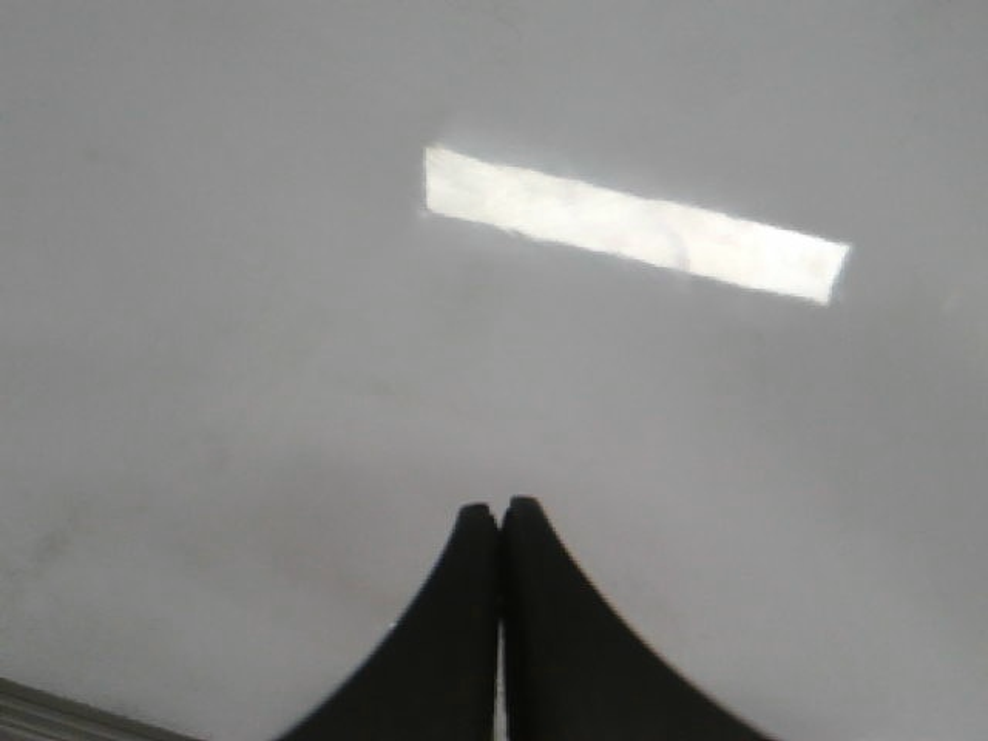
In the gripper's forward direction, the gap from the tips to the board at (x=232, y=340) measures 99 mm.
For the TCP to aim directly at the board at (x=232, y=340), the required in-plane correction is 73 mm left and 2 mm up.
